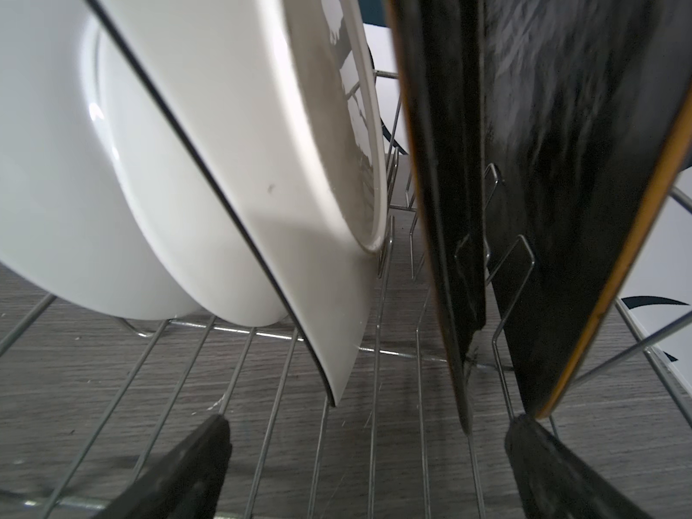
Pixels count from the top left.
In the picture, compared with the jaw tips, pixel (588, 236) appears higher.
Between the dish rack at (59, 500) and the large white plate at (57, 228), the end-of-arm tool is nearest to the large white plate.
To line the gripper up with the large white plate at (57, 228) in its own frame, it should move 0.109 m to the left and 0.052 m up.
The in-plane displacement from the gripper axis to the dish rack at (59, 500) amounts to 0.142 m to the left and 0.063 m down.
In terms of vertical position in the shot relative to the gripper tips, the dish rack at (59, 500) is further down.
